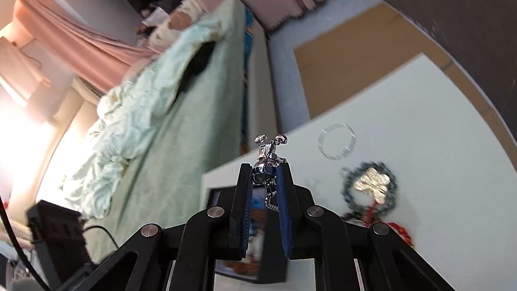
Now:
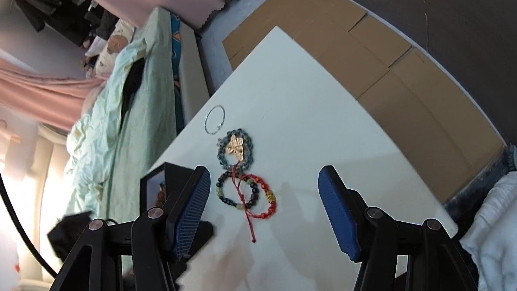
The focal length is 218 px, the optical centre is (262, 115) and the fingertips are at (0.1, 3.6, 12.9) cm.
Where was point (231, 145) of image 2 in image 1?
[366, 181]
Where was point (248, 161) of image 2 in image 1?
[390, 206]
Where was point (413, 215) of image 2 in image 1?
out of view
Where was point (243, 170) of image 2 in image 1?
[381, 216]
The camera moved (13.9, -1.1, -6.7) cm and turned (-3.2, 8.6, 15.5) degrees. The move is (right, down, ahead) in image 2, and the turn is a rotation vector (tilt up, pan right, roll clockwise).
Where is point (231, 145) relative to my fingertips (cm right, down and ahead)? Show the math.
In image 1: (366, 181)
Lens distortion: too large to triangulate
Depth by eye ~ 30.2 cm
Right of the camera = (x - centre x) * depth / focal length = (231 - 262) * 30.2 / 218 = -4.3 cm
Down from the camera = (y - centre y) * depth / focal length = (145 - 115) * 30.2 / 218 = 4.2 cm
Offset = (right, down, depth) - fingertips = (-4.3, 4.2, 30.2) - (0.1, 3.6, 12.9) = (-4.4, 0.6, 17.3) cm
Would closing now pinch that exact spot? no
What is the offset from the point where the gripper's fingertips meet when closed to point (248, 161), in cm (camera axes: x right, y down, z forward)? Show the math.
In image 1: (390, 206)
Lens distortion: too large to triangulate
Depth by eye ~ 27.0 cm
Right of the camera = (x - centre x) * depth / focal length = (248 - 262) * 27.0 / 218 = -1.7 cm
Down from the camera = (y - centre y) * depth / focal length = (161 - 115) * 27.0 / 218 = 5.7 cm
Offset = (right, down, depth) - fingertips = (-1.7, 5.7, 27.0) - (0.1, 3.6, 12.9) = (-1.8, 2.1, 14.1) cm
Would closing now pinch that exact spot? no
